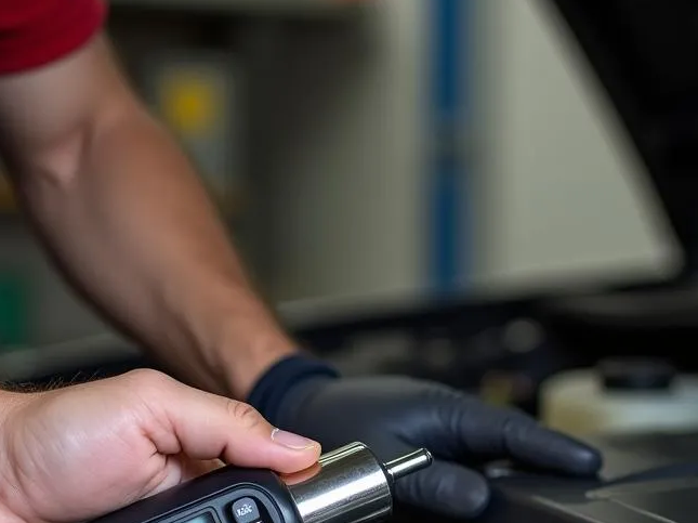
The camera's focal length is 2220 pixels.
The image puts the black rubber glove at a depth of nine hundred thirty-seven millimetres.
